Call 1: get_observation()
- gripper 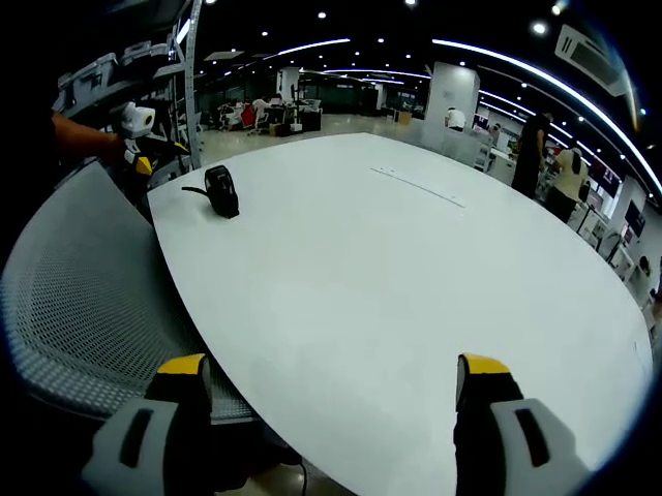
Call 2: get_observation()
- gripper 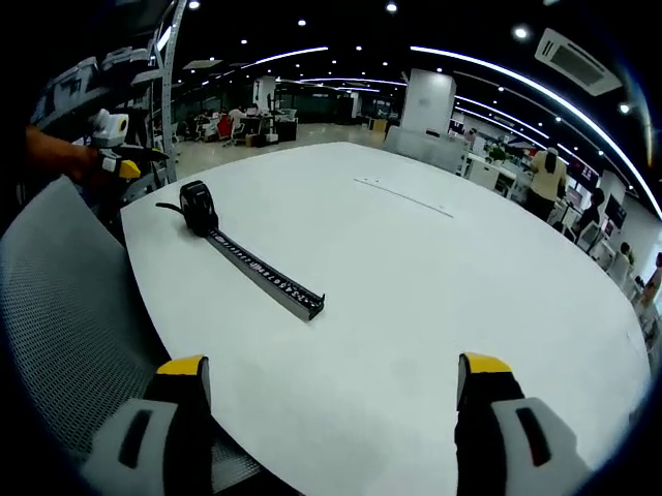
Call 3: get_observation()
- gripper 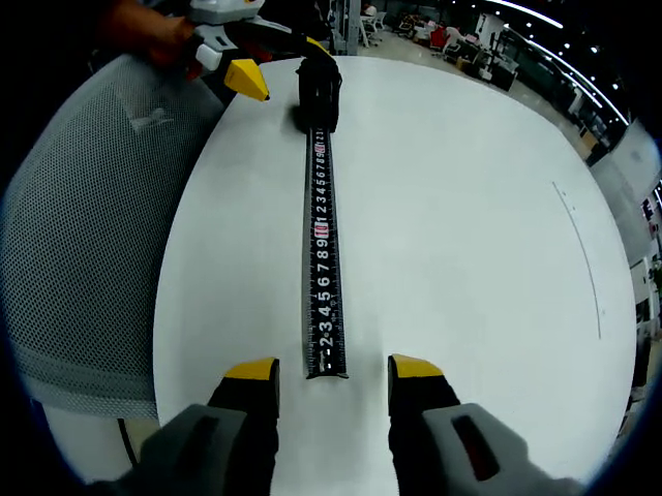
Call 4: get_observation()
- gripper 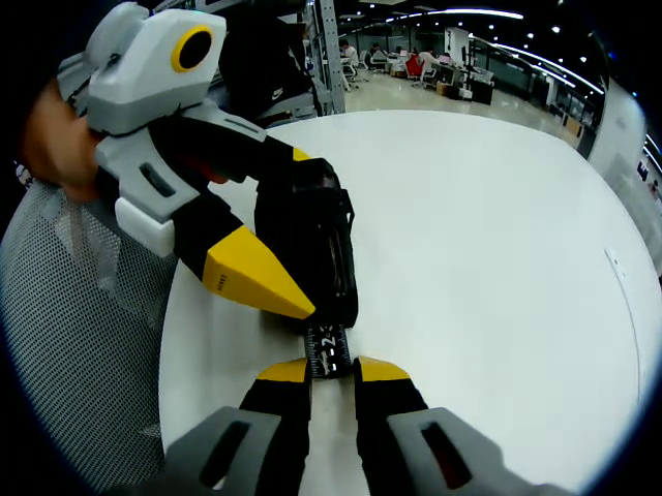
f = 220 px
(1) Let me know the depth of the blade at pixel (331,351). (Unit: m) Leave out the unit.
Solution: 0.116
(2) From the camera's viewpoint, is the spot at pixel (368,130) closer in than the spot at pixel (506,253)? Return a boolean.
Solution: False
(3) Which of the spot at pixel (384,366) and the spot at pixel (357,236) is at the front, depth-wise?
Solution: spot at pixel (384,366)
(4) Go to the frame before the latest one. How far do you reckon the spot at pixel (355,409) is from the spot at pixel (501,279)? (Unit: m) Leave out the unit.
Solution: 0.170
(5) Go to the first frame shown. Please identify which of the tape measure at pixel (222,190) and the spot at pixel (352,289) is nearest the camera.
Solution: spot at pixel (352,289)
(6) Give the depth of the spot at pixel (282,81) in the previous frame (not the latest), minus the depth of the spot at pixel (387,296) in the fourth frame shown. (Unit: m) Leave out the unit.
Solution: 0.162
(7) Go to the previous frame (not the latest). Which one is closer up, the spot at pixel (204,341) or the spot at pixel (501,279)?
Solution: spot at pixel (204,341)
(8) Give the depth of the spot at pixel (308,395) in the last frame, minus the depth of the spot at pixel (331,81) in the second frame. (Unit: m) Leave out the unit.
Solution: -5.032
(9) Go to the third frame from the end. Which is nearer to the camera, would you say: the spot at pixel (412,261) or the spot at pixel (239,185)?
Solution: spot at pixel (412,261)
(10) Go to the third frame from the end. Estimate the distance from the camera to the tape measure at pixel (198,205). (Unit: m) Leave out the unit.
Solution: 0.303
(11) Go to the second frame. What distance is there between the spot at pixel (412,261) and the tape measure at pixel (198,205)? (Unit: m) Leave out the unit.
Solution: 0.360
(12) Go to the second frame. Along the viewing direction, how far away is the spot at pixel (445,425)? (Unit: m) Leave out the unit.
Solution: 0.141
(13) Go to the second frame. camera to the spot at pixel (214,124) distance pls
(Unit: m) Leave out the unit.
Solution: 4.224
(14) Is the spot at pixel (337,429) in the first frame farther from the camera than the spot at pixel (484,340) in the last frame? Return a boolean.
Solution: True
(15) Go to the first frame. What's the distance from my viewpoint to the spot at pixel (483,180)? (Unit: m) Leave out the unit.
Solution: 0.736
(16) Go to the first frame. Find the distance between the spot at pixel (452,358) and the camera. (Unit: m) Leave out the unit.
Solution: 0.198
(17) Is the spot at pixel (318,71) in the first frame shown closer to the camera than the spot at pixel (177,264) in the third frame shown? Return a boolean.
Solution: False
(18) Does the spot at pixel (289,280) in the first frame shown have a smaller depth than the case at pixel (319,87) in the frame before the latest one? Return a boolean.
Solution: False
